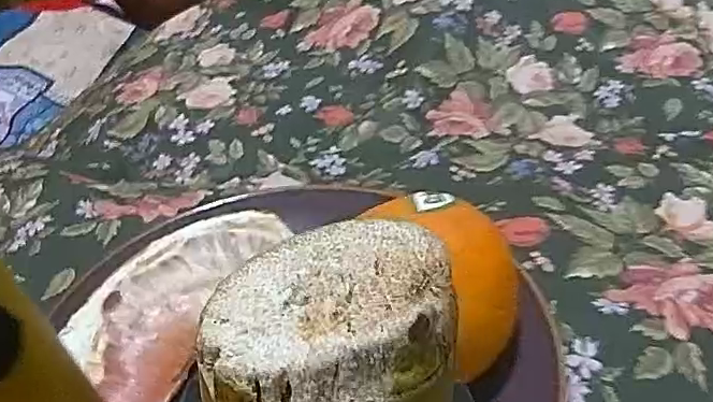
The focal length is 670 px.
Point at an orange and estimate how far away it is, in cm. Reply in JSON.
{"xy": [486, 277], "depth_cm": 19.0}
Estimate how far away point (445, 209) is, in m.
0.204
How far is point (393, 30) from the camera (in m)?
0.501
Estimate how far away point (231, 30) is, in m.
0.584
